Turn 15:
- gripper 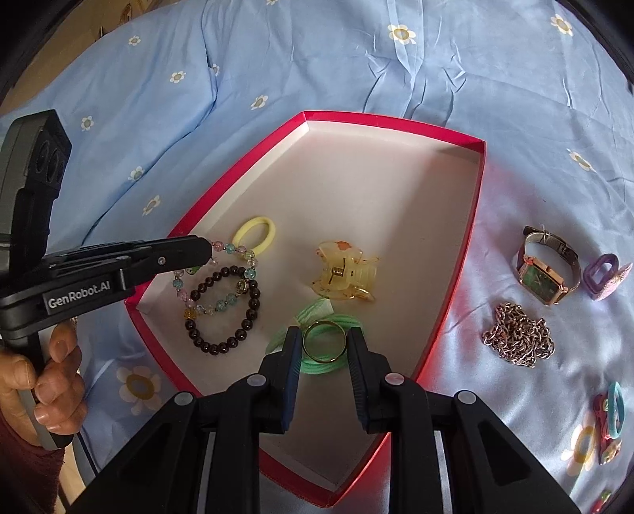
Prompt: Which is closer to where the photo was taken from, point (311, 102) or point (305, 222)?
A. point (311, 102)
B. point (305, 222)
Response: B

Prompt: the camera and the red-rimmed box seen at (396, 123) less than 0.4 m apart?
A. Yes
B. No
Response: A

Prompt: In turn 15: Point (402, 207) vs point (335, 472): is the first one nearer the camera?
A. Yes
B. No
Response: B

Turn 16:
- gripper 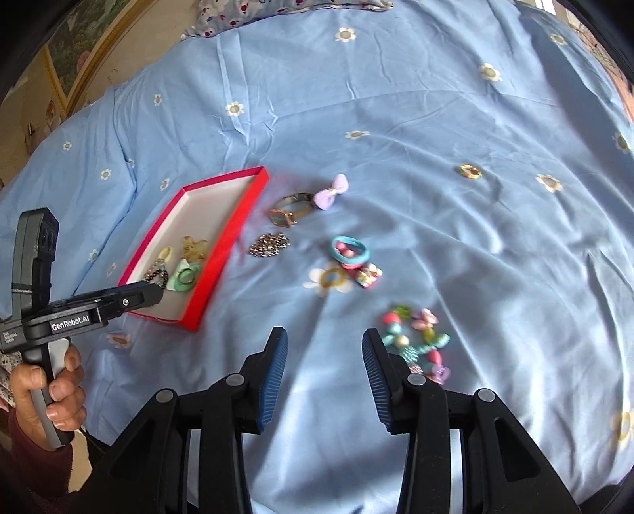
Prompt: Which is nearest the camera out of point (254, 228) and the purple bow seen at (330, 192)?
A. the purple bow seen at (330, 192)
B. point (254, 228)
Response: A

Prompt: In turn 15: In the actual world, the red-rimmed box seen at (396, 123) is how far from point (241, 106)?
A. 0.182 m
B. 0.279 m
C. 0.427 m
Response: C

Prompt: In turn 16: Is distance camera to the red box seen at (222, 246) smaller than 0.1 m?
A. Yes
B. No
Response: B

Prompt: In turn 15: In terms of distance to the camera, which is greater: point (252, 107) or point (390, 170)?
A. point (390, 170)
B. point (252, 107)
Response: B

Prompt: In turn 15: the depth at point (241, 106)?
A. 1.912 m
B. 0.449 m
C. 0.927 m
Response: B

